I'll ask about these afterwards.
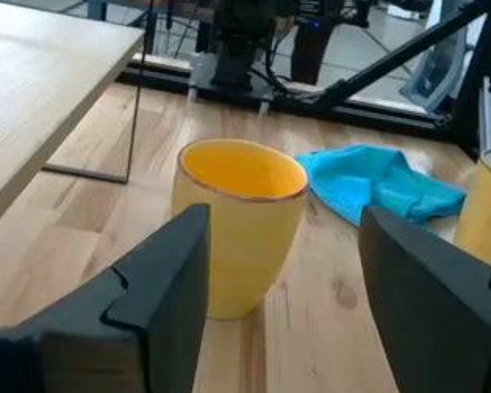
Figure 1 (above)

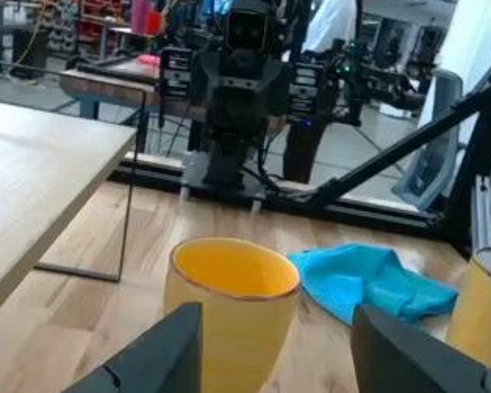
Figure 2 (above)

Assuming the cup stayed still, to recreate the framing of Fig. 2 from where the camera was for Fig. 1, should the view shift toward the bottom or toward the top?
toward the top
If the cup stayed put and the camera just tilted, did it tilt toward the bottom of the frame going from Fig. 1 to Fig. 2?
no
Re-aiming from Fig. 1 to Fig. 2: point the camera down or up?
up
